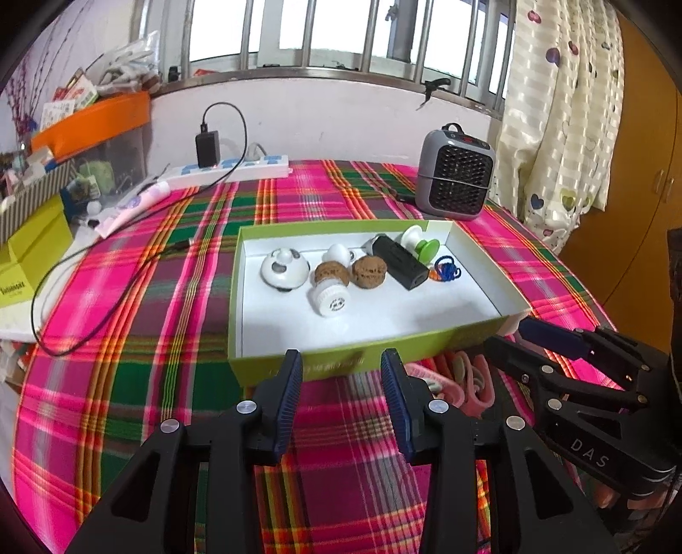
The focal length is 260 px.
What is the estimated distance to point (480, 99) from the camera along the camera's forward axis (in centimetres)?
56.8

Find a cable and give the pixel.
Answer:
[108,317]

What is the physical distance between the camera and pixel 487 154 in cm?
29.6

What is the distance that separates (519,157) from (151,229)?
0.88 metres

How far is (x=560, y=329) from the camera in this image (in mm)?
128

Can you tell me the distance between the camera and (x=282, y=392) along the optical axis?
87 millimetres

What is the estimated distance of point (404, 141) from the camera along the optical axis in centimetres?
58.2

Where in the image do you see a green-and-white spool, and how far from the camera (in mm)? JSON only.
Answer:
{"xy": [421, 245], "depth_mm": 255}

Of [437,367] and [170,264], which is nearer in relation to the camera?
[437,367]

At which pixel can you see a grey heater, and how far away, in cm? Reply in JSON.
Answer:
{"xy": [454, 183], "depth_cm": 32.6}

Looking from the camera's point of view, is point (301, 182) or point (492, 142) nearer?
point (301, 182)

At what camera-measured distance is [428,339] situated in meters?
0.16

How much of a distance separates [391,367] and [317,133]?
59.3 cm

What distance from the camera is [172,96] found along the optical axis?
37.7 centimetres

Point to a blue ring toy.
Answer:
(446, 270)

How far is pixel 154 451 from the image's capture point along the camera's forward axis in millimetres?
50

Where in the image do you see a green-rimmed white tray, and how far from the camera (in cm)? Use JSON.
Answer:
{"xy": [358, 362], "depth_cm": 16.3}

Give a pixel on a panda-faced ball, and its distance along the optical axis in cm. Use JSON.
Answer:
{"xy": [284, 268], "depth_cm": 21.9}

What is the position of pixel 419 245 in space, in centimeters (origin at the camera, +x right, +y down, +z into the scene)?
(8.0, -4.6, 25.8)

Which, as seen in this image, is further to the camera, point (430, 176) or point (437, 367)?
point (430, 176)

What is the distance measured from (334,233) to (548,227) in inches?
31.58

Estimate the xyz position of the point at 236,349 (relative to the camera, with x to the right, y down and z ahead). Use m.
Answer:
(-0.067, 0.038, 0.157)

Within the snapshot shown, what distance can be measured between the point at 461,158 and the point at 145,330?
1.373ft
